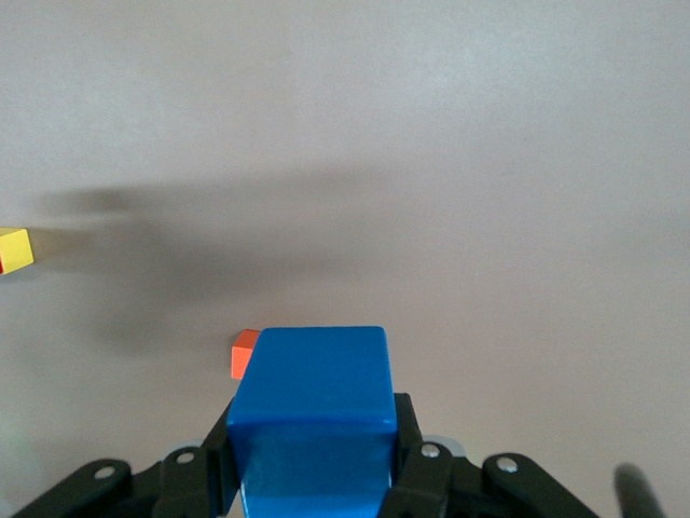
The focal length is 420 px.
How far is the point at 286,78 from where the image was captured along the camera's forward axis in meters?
0.476

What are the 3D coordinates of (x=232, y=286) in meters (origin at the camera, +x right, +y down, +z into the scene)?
(-0.157, 0.035, 0.568)

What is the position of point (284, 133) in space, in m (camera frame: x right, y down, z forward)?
(-0.076, -0.152, 0.497)

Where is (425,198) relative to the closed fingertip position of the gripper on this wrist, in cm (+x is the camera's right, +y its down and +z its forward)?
(10.5, -13.6, 34.2)

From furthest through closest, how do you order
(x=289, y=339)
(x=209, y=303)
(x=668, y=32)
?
(x=209, y=303) > (x=668, y=32) > (x=289, y=339)

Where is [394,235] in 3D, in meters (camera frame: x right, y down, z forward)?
(0.058, -0.031, 0.525)

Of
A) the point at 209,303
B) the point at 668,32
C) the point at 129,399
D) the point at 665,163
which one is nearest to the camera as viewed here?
the point at 668,32

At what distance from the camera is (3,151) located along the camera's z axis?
1.749ft

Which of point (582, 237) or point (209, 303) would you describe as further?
point (209, 303)

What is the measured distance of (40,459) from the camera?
0.705 m

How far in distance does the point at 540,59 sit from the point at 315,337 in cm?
43.9

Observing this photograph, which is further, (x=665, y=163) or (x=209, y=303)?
(x=209, y=303)

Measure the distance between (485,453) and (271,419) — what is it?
603 mm

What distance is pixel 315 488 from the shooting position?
124 millimetres

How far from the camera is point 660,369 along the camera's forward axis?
55.1 centimetres

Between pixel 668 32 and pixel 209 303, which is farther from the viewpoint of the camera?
pixel 209 303

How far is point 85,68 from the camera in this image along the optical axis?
1.611ft

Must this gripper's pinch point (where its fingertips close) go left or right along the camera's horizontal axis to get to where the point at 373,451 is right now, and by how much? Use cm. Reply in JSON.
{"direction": "right", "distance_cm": 1.8}

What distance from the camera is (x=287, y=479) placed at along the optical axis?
4.86 inches

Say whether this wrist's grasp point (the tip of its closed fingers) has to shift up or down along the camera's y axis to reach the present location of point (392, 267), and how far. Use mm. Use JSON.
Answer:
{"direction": "up", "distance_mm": 52}

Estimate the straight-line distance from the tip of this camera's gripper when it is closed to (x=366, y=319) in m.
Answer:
0.405

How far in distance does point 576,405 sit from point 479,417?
0.134 meters

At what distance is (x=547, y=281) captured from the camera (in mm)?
526

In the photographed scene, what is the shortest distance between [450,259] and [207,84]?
360 millimetres

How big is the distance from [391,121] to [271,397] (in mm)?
415

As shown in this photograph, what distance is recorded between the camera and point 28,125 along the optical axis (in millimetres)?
519

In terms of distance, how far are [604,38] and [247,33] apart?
384mm
